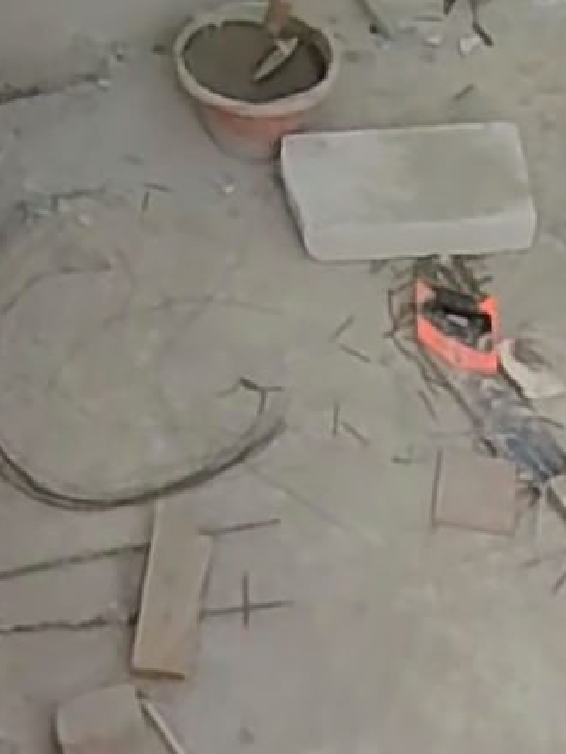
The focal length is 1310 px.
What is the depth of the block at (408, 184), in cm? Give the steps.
Edge pixels: (287, 201), (531, 187)
True size ~ 36.1 cm
Size in the image = sqrt((531 - 287)**2 + (201 - 187)**2) = 244 px
Depth = focal length * true size / size in the image = 1310 * 36.1 / 244 = 193.8 cm
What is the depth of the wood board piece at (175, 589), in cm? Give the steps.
Edge pixels: (187, 510), (159, 675)
True size ~ 20.3 cm
Size in the image = sqrt((187 - 159)**2 + (675 - 510)**2) = 167 px
Depth = focal length * true size / size in the image = 1310 * 20.3 / 167 = 159.2 cm
